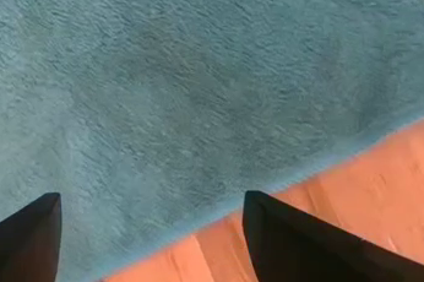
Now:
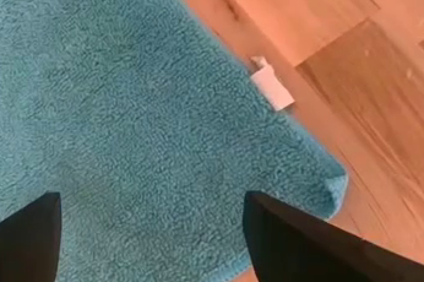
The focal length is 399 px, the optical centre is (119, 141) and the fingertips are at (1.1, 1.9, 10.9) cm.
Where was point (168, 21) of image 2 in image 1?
out of view
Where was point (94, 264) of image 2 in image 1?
[176, 140]
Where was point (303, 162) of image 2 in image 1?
out of view
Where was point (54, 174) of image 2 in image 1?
[136, 44]
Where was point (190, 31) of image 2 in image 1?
out of view
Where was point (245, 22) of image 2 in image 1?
out of view
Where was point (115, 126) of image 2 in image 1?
out of view
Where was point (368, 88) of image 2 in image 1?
out of view
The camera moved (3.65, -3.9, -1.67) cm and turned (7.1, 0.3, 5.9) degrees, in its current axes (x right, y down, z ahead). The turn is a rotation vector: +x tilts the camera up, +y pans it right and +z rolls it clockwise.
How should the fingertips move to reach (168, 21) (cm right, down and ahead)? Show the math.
Match in image 1: out of view, so can't triangulate
Depth by eye ≈ 20.1 cm
Right of the camera = (x - centre x) * depth / focal length = (168 - 119) * 20.1 / 399 = 2.5 cm
Down from the camera = (y - centre y) * depth / focal length = (21 - 141) * 20.1 / 399 = -6.0 cm
From the fingertips = (right, down, depth) - fingertips = (2.5, -6.0, 20.1) - (1.1, 1.9, 10.9) = (1.4, -7.9, 9.2) cm
Between the fingers? no
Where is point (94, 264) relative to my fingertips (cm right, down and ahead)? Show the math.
Match in image 1: (176, 140)
Lens distortion: small
With the camera's turn undone = (176, 140) rotated by (-7.1, -0.3, -5.9) degrees = (176, 184)
Disparity in x = 176 - 94 = 82 px
Pixels from centre = 176 - 119 = 57 px
Depth = (focal length * move right - pixels from centre * move ahead) / disparity = (399 * 3.65 - 57 * (-1.67)) / 82 = (1456.35 - (-95.19)) / 82 = 1551.54 / 82 = 18.9 cm
Right of the camera = (x - centre x) * depth / focal length = (94 - 119) * 18.9 / 399 = -1.2 cm
Down from the camera = (y - centre y) * depth / focal length = (264 - 141) * 18.9 / 399 = 5.8 cm
From the fingertips = (right, down, depth) - fingertips = (-1.2, 5.8, 18.9) - (1.1, 1.9, 10.9) = (-2.3, 3.9, 8.0) cm
Between the fingers? no
